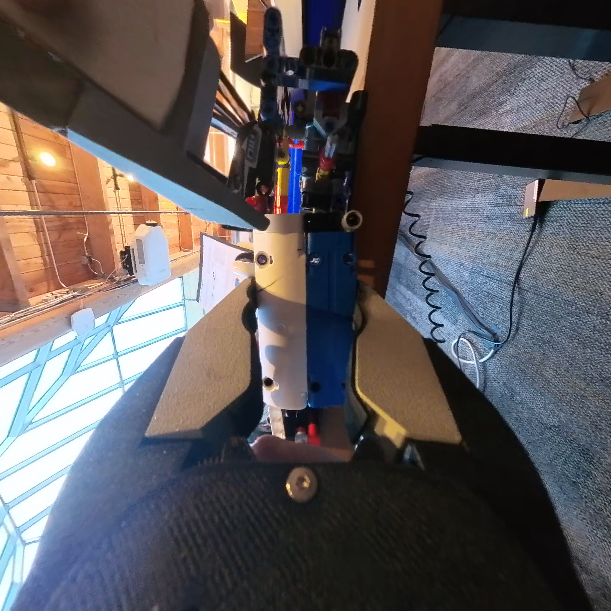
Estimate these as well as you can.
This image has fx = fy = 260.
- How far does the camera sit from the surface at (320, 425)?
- 0.175 meters
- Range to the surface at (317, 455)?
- 0.101 meters
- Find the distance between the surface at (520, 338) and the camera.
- 0.809 meters
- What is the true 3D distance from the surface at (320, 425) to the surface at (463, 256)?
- 1.198 meters
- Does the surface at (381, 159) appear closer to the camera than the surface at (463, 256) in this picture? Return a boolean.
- True
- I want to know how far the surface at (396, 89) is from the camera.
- 0.130 meters
